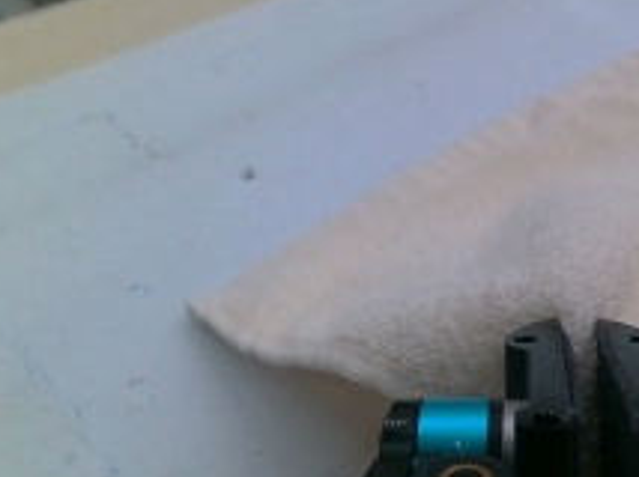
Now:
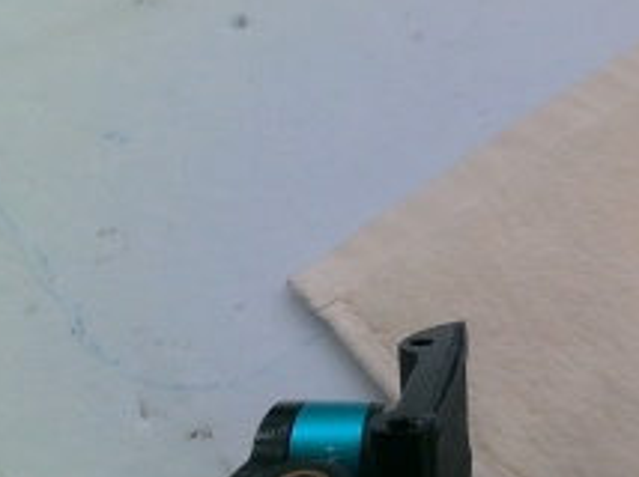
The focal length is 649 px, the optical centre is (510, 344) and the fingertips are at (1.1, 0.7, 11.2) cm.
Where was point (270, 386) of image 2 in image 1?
out of view
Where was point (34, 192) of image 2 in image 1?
[66, 343]
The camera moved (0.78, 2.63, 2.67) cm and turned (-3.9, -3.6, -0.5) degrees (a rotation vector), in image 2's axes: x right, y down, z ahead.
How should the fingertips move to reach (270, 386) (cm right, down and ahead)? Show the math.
Match in image 1: out of view, so can't triangulate
Depth ≈ 14.8 cm
Right of the camera = (x - centre x) * depth / focal length = (270 - 510) * 14.8 / 649 = -5.5 cm
Down from the camera = (y - centre y) * depth / focal length = (386 - 344) * 14.8 / 649 = 1.0 cm
From the fingertips = (right, down, depth) - fingertips = (-5.5, 1.0, 14.8) - (1.1, 0.7, 11.2) = (-6.6, 0.3, 3.6) cm
Between the fingers? no
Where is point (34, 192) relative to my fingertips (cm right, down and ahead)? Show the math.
Match in image 1: (66, 343)
Lens distortion: small
Corrected for the turn = (66, 343) rotated by (3.9, 3.6, 0.5) degrees = (123, 296)
Shift in y = 296 - 192 = 104 px
Pixels from centre = 296 - 344 = -48 px
Depth = (focal length * move down - pixels from centre * move ahead) / shift = (649 * 2.63 - (-48) * 2.67) / 104 = (1706.87 - (-128.16)) / 104 = 1835.03 / 104 = 17.6 cm
Right of the camera ≈ -13.1 cm
Down from the camera ≈ -4.2 cm
From the fingertips = (right, down, depth) - fingertips = (-13.1, -4.2, 17.6) - (1.1, 0.7, 11.2) = (-14.2, -4.9, 6.4) cm
Between the fingers? no
